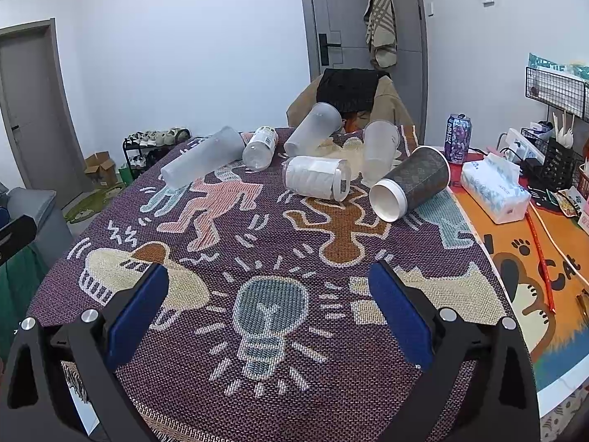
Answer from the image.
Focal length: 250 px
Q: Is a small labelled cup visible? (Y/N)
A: Y
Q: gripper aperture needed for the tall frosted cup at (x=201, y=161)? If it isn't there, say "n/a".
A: ~2.7 inches
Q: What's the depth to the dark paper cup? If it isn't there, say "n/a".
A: ~12.5 inches
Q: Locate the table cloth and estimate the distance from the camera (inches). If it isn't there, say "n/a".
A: (x=267, y=258), 12.4 inches
